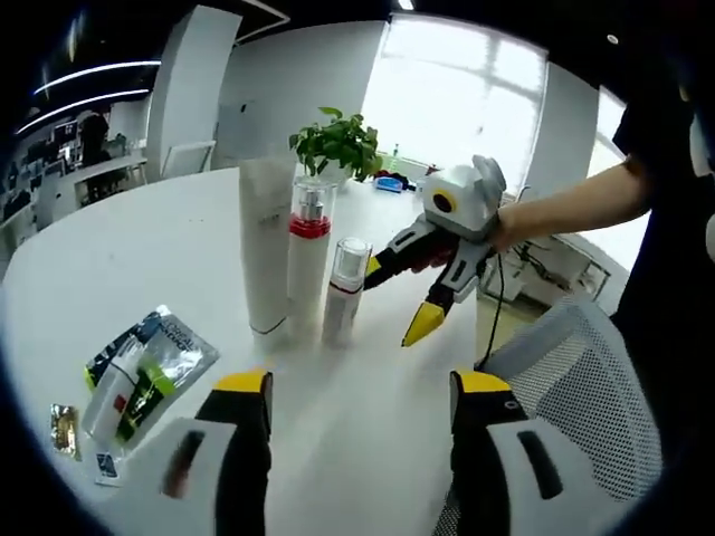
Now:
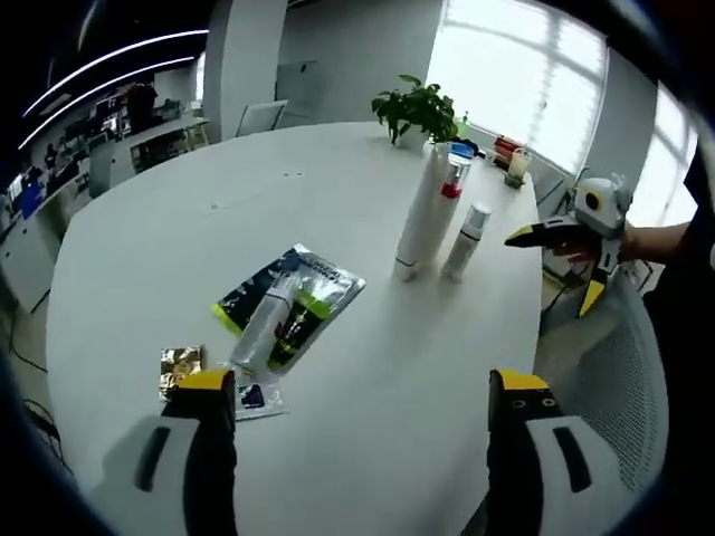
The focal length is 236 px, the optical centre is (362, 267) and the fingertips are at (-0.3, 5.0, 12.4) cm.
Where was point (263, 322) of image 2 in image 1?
[104, 394]
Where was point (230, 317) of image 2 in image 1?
[93, 381]
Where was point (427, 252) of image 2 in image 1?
[300, 313]
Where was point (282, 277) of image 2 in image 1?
[129, 346]
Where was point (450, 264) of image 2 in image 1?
[327, 328]
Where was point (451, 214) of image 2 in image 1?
[322, 261]
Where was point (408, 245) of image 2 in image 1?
[253, 306]
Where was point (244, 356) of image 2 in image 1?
[90, 428]
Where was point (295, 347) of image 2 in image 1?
[137, 424]
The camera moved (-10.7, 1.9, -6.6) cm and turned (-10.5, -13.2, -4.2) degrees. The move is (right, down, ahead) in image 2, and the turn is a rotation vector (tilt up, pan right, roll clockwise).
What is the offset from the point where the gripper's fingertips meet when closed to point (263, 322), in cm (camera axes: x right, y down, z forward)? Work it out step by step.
Match in image 1: (104, 394)
Lens distortion: too large to triangulate
Depth by eye ≈ 20.9 cm
Right of the camera ≈ -9.5 cm
Down from the camera ≈ 5.3 cm
Offset = (right, down, depth) − fingertips = (-9.5, 5.3, 20.9) − (-0.3, 5.0, 12.4) = (-9.2, 0.3, 8.5) cm
Between the fingers? no
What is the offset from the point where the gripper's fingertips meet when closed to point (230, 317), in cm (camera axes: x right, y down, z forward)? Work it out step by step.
Match in image 1: (93, 381)
Lens distortion: too large to triangulate
Depth by eye ≈ 23.7 cm
Right of the camera ≈ -15.2 cm
Down from the camera ≈ 5.8 cm
Offset = (right, down, depth) − fingertips = (-15.2, 5.8, 23.7) − (-0.3, 5.0, 12.4) = (-14.9, 0.8, 11.3) cm
Between the fingers? no
